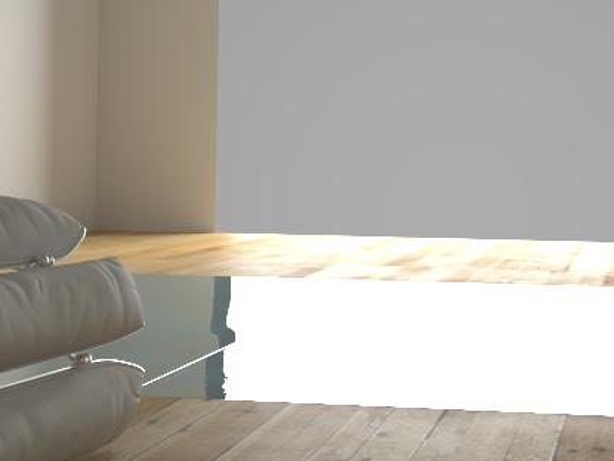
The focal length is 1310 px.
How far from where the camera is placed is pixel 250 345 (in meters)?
3.26

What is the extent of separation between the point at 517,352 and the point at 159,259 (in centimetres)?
296

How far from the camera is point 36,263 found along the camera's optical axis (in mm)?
2019

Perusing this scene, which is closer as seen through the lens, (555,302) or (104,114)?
(555,302)

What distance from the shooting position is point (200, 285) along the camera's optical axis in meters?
4.70

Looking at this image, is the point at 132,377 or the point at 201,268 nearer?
the point at 132,377

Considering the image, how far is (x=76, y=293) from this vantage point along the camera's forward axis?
6.29 ft

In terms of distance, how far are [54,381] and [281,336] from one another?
1.51 metres

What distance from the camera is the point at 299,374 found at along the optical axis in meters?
2.82

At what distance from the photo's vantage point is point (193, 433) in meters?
2.24

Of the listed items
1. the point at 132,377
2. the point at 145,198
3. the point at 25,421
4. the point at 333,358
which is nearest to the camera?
the point at 25,421

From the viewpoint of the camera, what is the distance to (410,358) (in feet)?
9.99

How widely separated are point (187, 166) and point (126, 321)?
5844mm

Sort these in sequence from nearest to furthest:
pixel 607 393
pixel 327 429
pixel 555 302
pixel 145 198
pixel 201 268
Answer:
pixel 327 429, pixel 607 393, pixel 555 302, pixel 201 268, pixel 145 198

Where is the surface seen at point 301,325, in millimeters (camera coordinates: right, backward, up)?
(-13, -3622, -259)

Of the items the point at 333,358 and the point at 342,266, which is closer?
the point at 333,358

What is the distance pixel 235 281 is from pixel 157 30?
132 inches

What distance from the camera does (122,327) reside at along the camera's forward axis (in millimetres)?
2050

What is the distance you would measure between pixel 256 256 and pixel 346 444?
393cm

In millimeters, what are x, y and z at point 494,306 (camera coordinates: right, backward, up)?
(588, -4092, -239)

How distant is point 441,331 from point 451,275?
1.67 m

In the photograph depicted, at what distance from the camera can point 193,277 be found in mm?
5034

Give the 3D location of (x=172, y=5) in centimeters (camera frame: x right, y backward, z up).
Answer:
(-79, -782, 134)
